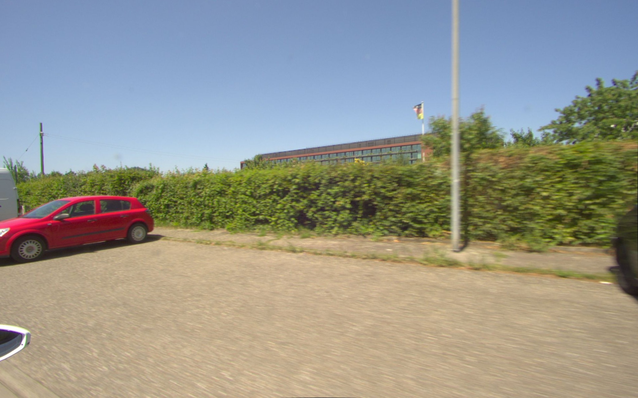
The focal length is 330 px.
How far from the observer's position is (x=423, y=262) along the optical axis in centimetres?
615

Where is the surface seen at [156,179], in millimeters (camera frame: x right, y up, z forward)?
(-7195, 1074, 14367)

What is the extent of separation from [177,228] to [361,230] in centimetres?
746

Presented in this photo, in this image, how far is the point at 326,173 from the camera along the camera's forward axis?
909 centimetres

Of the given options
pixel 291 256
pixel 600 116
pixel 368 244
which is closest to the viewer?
pixel 291 256

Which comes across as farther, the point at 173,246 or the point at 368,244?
the point at 173,246

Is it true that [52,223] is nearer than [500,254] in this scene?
No

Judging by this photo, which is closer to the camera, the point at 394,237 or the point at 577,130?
the point at 394,237

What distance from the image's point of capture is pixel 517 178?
7.11 meters

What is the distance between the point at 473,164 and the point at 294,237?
4937 mm

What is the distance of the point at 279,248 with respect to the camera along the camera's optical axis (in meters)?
8.01

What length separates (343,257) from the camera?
699 cm

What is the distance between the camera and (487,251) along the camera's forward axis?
21.9 ft

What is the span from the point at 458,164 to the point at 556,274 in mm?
2478

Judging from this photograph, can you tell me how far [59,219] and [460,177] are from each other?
32.0 feet

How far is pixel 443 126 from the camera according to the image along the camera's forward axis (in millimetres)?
9185

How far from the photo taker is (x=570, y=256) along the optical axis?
19.9ft

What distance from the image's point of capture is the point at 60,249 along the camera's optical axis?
357 inches

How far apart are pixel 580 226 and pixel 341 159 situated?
5687 mm

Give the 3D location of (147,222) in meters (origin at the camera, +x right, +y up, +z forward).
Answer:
(-5.41, -0.51, 10.22)

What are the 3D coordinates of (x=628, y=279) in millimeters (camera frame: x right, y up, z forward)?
(4282, -988, 4521)

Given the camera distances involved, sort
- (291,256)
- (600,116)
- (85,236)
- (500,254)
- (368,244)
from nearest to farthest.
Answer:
(500,254), (291,256), (368,244), (85,236), (600,116)

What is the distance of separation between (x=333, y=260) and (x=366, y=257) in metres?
0.68
